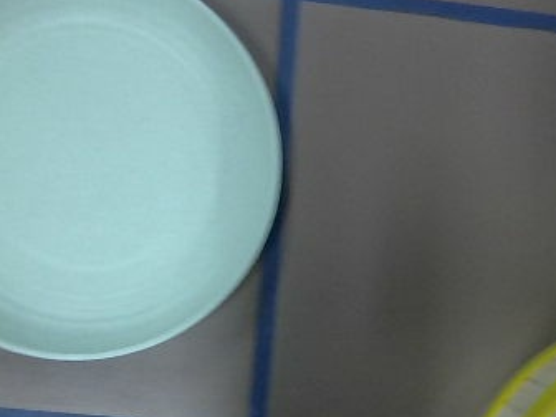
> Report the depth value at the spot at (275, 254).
It's 42.0 cm away.
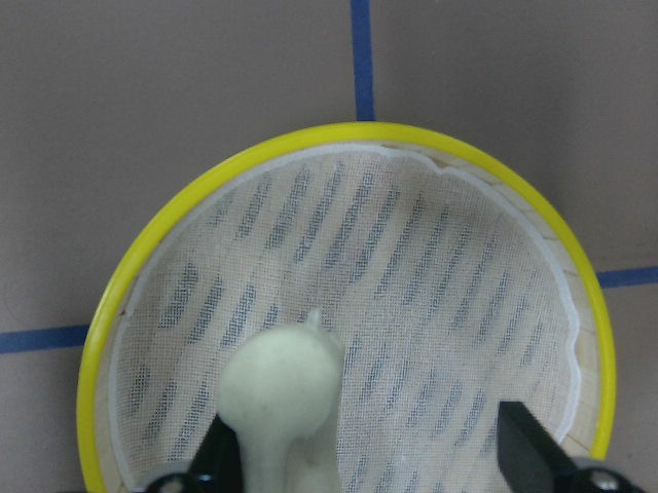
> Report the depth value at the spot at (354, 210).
It's 23.1 cm away.
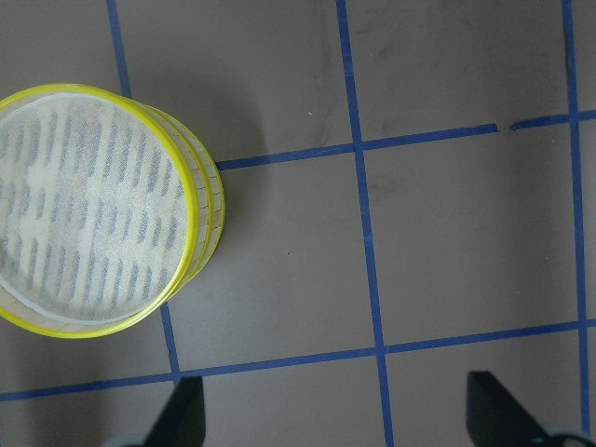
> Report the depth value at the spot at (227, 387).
It's 51.7 cm away.
